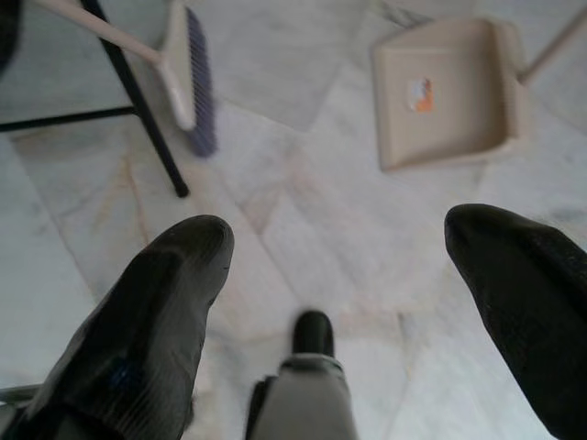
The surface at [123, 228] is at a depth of 693 mm.
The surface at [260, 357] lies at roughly 643 mm from the camera.
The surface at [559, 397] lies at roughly 64 mm from the camera.
